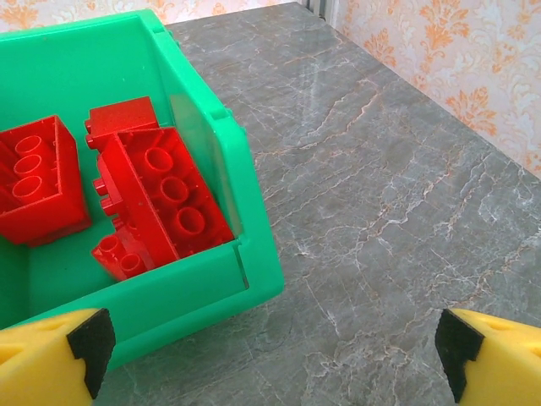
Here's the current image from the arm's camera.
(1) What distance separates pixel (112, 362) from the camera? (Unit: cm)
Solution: 11.7
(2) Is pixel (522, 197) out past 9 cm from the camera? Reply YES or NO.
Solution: YES
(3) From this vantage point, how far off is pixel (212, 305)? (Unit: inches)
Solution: 5.0
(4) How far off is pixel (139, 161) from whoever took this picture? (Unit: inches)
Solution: 5.8
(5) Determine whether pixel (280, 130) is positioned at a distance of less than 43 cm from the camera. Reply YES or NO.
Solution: YES
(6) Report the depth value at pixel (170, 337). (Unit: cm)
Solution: 12.4
